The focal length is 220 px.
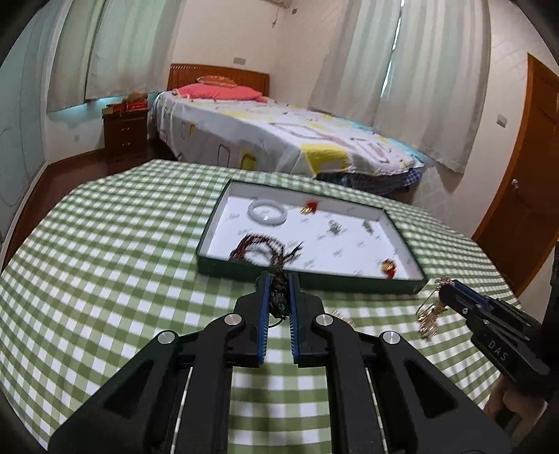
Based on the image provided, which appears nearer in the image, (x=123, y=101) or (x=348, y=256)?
(x=348, y=256)

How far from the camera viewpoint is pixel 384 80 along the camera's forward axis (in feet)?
4.672

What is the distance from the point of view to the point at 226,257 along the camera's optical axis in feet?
0.910

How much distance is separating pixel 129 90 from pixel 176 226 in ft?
7.142

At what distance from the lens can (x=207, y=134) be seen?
0.931 metres

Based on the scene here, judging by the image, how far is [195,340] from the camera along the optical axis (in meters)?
0.065

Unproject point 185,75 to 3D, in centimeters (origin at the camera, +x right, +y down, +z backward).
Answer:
(-101.4, -160.9, -172.6)

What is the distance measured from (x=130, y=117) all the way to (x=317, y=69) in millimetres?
1977

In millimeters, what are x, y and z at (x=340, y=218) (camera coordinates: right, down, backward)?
(119, -13, -417)

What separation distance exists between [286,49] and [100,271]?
3.010 meters

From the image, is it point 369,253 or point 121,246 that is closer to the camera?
point 121,246

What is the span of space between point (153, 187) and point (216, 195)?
137 millimetres

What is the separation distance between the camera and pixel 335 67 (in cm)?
165.7

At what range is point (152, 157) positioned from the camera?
1704 mm

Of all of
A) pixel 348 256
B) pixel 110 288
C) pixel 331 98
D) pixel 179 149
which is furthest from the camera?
pixel 331 98

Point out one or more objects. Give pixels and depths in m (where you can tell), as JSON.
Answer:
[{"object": "dark green tray", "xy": [307, 279], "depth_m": 0.247}, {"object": "pale bangle", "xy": [267, 212]}, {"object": "door", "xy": [524, 175]}, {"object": "gold chain", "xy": [430, 314]}, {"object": "bed", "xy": [280, 136], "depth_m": 0.631}, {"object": "dark bead string", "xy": [260, 248]}]

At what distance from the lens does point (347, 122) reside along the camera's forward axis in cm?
177.2

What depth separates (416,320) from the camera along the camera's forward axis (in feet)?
0.789
